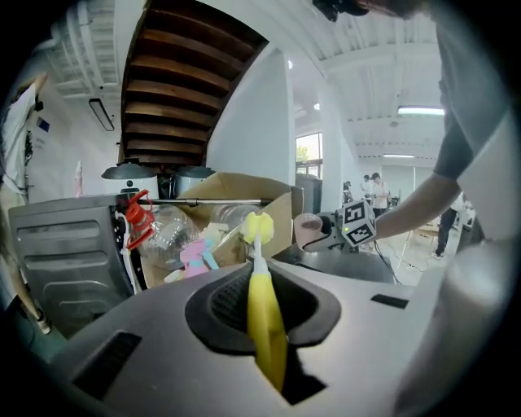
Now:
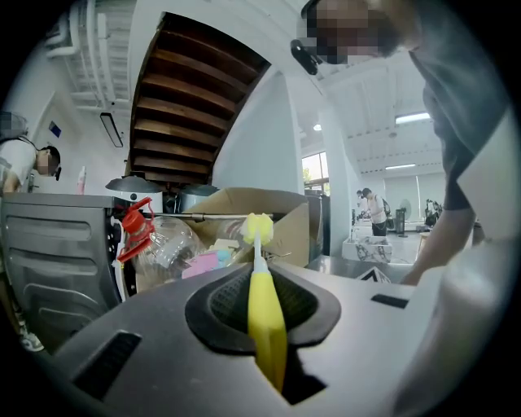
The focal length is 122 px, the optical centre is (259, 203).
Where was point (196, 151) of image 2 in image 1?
[189, 131]
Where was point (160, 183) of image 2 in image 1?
[154, 165]
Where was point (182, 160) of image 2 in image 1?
[176, 141]
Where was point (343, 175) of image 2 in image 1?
[338, 159]
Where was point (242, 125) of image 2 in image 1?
[237, 103]
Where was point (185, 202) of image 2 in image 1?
[179, 184]
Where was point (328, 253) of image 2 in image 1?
hidden
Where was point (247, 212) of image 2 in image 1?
[240, 198]
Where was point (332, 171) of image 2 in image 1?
[327, 153]
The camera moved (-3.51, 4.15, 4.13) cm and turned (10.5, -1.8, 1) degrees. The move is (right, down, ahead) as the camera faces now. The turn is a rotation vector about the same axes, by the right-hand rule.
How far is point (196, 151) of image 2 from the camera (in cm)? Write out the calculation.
Same point in image 1: (189, 131)
Lens distortion: too large to triangulate
Estimated depth ≈ 160.1 cm
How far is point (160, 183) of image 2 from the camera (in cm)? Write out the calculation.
Same point in image 1: (154, 165)
Lens distortion: too large to triangulate
Estimated depth ≈ 164.6 cm
